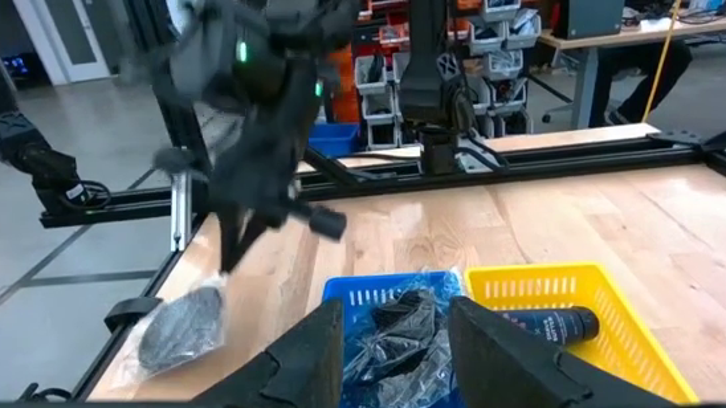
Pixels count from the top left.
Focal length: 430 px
To set a cup down right next to the puff seen at (x=182, y=326), which side of the image should it go on, right or left?
left
Should the camera swing right or left to carry the yellow tray seen at (x=632, y=347) away from the centre of the view?
left
Is the puff seen at (x=182, y=326) neither left of the centre nor in the exact middle of the photo?
no
